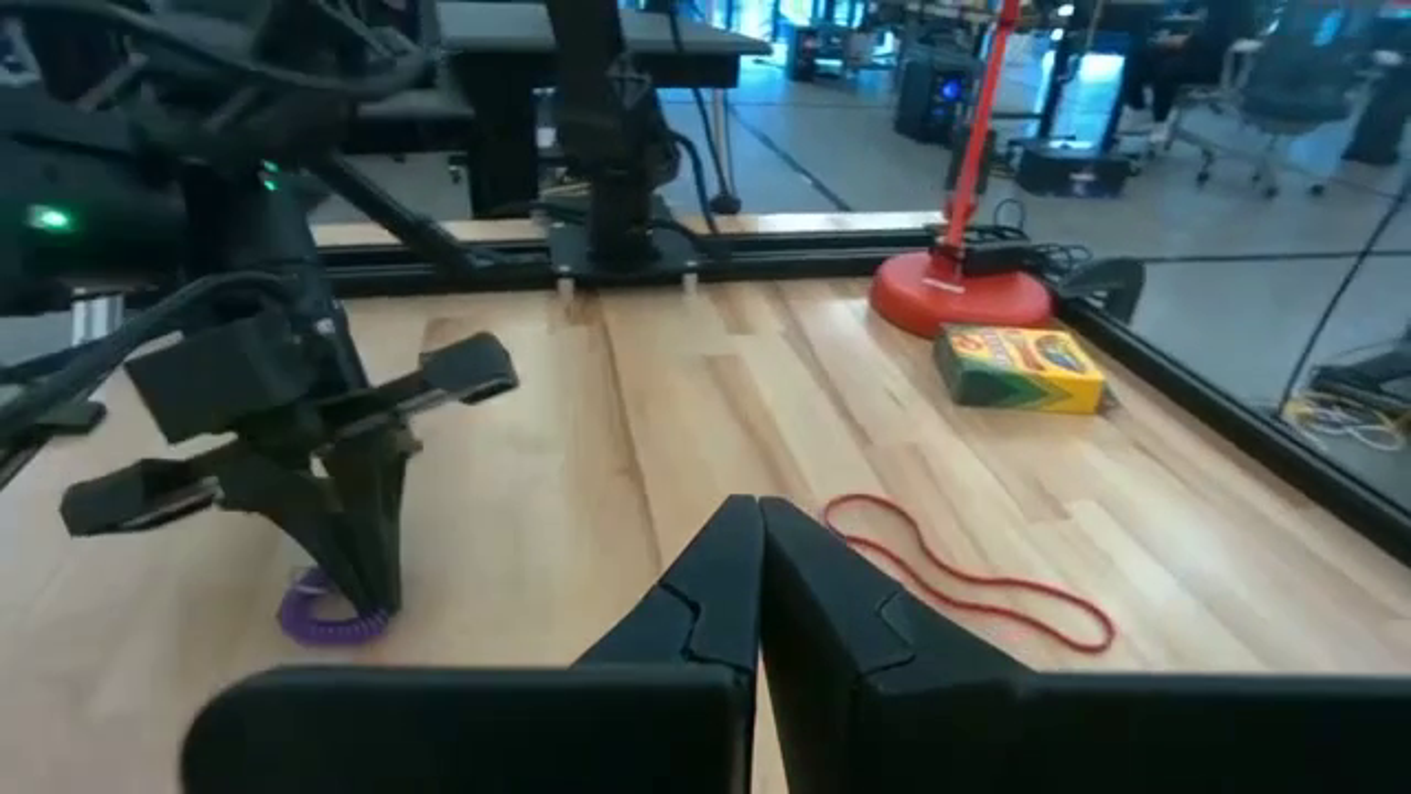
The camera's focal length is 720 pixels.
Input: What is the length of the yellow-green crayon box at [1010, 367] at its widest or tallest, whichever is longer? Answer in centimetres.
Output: approx. 10.6 centimetres
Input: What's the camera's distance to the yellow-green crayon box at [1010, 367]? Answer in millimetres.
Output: approx. 480 millimetres
